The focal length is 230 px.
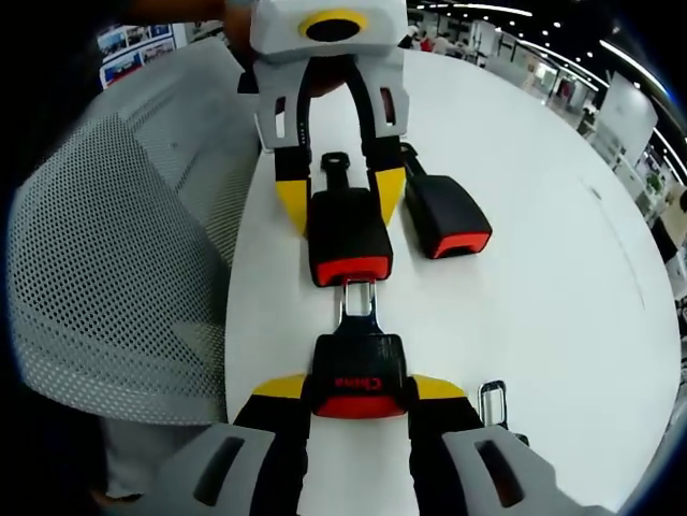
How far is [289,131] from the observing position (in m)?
0.124

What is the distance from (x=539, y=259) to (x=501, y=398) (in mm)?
146

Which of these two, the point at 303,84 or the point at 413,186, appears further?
the point at 413,186

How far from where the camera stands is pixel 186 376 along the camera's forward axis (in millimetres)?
111

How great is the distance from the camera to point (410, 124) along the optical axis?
0.288 metres

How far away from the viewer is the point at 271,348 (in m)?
0.142

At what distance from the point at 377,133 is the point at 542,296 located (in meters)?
0.202

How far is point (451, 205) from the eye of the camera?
159 mm

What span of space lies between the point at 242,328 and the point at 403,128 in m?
0.182

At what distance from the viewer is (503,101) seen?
0.459 metres

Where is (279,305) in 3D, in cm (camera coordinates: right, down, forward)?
(-5.1, 2.7, 15.7)

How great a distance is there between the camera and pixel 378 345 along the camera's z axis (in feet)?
0.389

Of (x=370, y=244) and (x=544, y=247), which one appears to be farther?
(x=544, y=247)

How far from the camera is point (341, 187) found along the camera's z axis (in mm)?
198

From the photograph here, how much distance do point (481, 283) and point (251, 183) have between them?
0.245 m

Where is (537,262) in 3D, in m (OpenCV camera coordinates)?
(0.189, -0.005, 0.175)

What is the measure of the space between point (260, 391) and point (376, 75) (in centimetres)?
18.6

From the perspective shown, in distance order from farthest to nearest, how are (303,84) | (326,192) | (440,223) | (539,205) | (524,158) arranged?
1. (524,158)
2. (539,205)
3. (326,192)
4. (440,223)
5. (303,84)

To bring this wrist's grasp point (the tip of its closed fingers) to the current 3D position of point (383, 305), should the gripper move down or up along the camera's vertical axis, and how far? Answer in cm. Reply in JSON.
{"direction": "up", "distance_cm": 3.5}

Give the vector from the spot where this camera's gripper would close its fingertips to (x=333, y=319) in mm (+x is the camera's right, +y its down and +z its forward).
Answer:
(-16, -26, 27)

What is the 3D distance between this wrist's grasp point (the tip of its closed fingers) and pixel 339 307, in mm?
47

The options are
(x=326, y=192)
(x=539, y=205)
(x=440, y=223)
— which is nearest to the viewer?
(x=440, y=223)

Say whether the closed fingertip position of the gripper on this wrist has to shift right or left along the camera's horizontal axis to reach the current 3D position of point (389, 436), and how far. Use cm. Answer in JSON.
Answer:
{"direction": "right", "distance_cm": 2.0}

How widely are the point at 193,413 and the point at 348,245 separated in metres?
0.156

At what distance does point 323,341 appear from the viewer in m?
0.123

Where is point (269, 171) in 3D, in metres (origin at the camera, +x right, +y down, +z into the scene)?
(-0.091, -0.108, 0.229)

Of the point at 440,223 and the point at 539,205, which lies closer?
the point at 440,223
